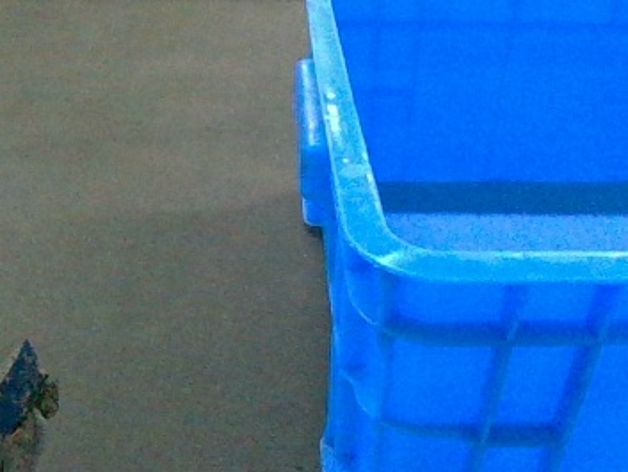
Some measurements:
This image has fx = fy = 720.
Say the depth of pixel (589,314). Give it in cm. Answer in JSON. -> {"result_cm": 22}
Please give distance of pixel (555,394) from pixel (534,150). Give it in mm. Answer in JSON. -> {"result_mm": 337}
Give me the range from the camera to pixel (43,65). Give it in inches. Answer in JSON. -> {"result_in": 31}
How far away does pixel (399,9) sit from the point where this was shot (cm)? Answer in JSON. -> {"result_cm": 48}
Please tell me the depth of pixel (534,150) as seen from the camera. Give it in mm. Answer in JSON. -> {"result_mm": 548}
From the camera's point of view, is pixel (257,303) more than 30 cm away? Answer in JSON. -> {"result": true}
